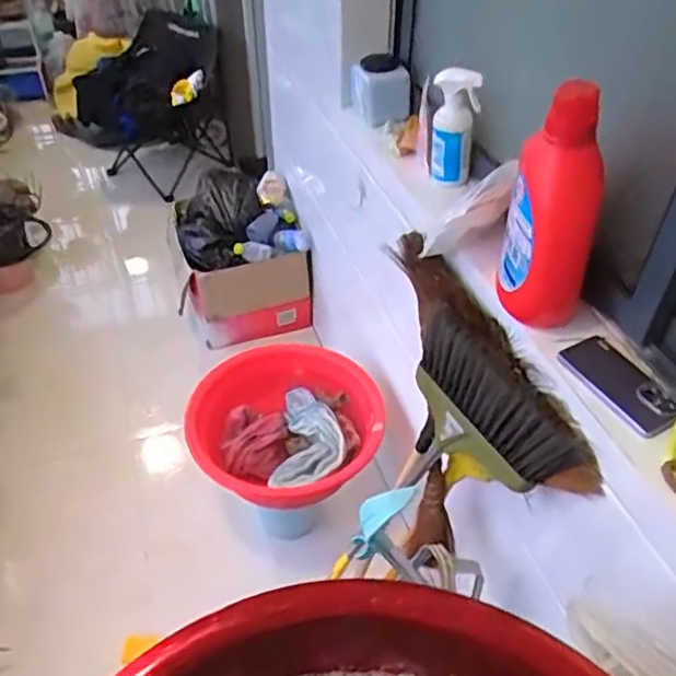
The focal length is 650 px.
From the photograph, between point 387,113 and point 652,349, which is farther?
point 387,113

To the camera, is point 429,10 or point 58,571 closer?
point 429,10

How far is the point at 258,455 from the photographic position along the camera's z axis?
5.055 ft

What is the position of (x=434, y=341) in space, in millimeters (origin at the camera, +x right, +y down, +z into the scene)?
(169, 7, 1131)

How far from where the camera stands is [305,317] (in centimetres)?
223.9

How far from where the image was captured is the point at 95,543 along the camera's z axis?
238.0cm

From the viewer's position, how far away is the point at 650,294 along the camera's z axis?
873 mm

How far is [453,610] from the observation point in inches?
22.87

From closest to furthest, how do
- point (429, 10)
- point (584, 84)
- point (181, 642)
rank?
point (181, 642) → point (584, 84) → point (429, 10)

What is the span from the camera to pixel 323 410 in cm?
157.4

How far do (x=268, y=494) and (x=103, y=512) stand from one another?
1243 mm

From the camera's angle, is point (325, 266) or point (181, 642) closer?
point (181, 642)

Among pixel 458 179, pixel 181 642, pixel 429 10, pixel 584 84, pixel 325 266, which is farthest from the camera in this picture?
pixel 325 266

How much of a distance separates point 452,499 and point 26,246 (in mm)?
1905

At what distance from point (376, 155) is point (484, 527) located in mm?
808

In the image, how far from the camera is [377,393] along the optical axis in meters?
1.660

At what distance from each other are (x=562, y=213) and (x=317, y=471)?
0.876m

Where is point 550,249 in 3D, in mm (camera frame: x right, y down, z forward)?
(283, -117, 861)

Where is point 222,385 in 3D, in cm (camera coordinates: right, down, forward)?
(-29.2, 12.0, 163.7)

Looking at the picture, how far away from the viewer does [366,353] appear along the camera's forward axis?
99.05 inches

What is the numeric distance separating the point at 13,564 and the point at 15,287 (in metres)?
1.004

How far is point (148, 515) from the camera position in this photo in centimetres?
242.8

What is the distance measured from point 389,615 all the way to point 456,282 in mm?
654
